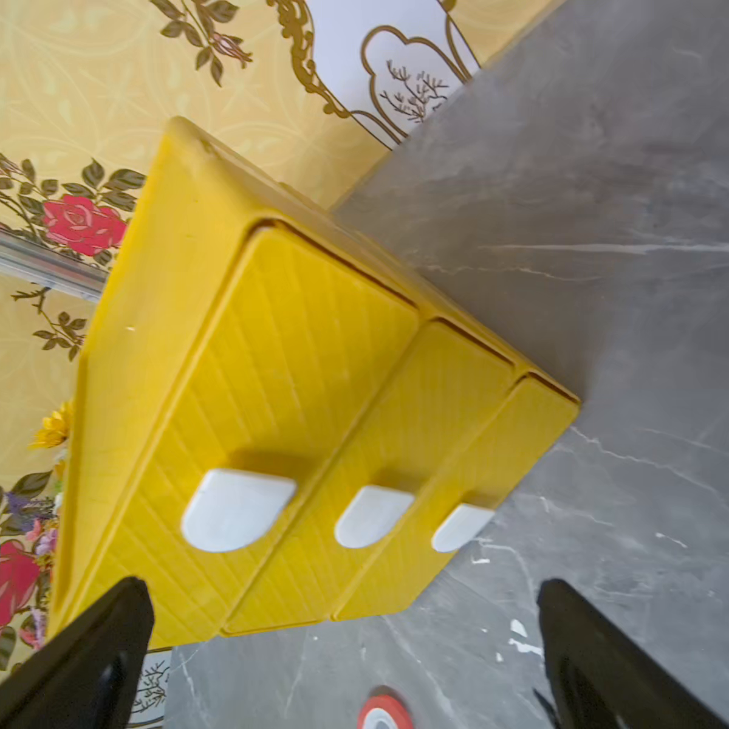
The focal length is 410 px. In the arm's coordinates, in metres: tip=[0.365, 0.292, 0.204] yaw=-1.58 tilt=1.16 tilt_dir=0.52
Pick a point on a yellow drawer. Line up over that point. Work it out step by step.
Yellow drawer: at (482, 474)
Going straight down, the gripper lands at: (625, 592)
Error right in the picture ~ -0.040 m
Error up in the picture ~ 0.055 m
Picture right, in the arm's axes = (cos(yaw), sin(yaw)) = (cos(-1.58), sin(-1.58)) = (-0.009, -1.000)
Picture up, in the arm's axes = (-sin(yaw), cos(yaw)) = (1.000, -0.009)
Move = error right * picture right + error up * picture up = -0.040 * (-0.009, -1.000) + 0.055 * (1.000, -0.009) = (0.055, 0.040) m
Goal = tip + move = (0.365, 0.292) + (0.055, 0.040) = (0.420, 0.332) m
Distance to move = sqrt(0.055**2 + 0.040**2) = 0.068 m
Lined up before moving (within 0.02 m)? 0.068 >= 0.02, so no
